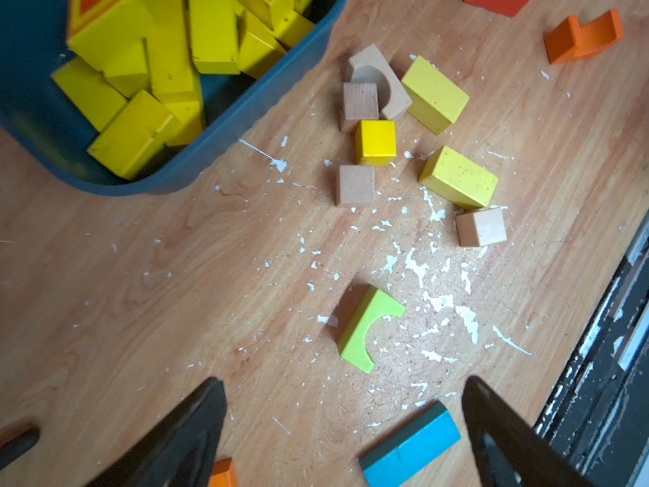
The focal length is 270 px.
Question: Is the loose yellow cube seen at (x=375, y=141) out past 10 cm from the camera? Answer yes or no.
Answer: Yes

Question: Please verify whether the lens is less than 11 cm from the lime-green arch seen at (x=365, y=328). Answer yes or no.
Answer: No

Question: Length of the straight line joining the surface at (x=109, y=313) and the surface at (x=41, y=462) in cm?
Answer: 11.4 cm

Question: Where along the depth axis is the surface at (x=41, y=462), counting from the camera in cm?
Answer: 23.0 cm

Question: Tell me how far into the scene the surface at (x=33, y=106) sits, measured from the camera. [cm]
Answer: 21.0 cm

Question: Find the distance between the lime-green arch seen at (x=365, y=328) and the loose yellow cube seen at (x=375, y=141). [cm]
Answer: 14.6 cm

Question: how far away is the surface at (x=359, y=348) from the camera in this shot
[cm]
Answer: 22.2 cm

